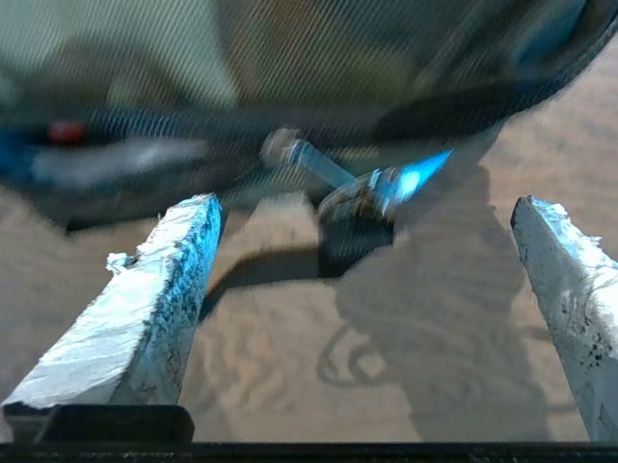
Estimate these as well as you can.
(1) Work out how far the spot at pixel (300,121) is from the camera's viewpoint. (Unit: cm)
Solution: ~10.9 centimetres
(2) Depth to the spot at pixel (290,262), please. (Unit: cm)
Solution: ~30.6 centimetres
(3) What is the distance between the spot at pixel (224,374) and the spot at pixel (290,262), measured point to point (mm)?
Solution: ~134 millimetres
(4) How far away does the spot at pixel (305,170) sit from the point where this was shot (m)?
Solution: ~0.120 metres
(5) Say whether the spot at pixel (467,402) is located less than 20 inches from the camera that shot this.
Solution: yes
